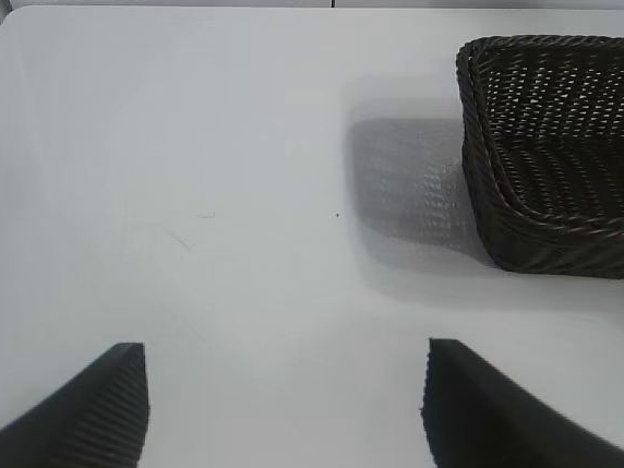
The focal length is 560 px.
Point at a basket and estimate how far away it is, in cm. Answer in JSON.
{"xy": [548, 100], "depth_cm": 49.0}
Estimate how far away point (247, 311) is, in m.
0.404
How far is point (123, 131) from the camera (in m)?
0.526
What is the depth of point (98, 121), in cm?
53.5
